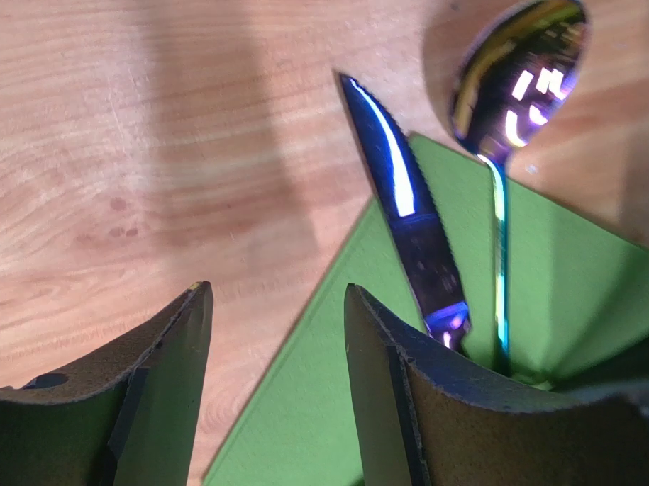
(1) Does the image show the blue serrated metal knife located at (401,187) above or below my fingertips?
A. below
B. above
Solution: B.
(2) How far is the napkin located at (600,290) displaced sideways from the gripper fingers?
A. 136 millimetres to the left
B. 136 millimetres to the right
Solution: B.
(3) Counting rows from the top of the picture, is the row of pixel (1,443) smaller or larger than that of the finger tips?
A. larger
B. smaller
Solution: A.
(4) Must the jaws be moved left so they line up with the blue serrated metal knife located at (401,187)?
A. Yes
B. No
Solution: B.
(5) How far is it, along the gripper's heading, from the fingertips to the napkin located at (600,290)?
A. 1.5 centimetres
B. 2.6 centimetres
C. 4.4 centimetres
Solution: B.
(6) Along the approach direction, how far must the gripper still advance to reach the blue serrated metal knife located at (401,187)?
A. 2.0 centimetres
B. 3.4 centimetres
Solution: B.
